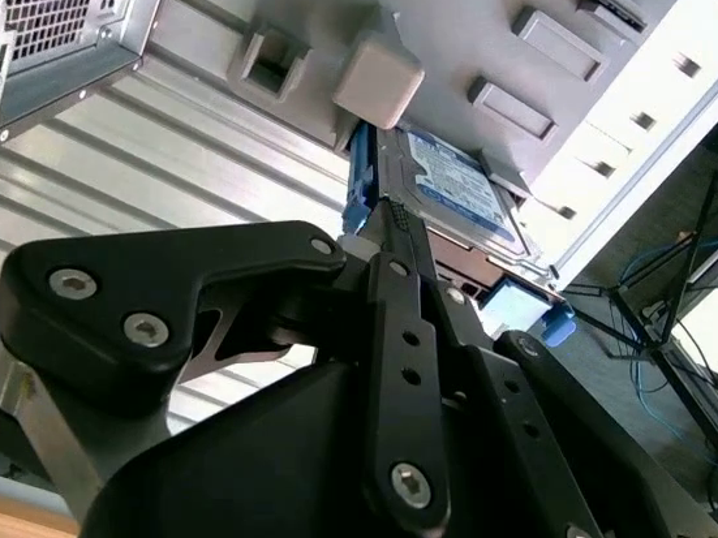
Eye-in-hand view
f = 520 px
Tell me whether the spot at column 614, row 486 is closer to the camera than the spot at column 441, row 74. (Y/N) Answer: Y
Tell me how far into the scene the spot at column 198, row 357 sits, measured from the camera. Answer: Approximately 9.6cm.
Find the depth of the spot at column 417, row 403. Answer: Roughly 7.9cm from the viewpoint.
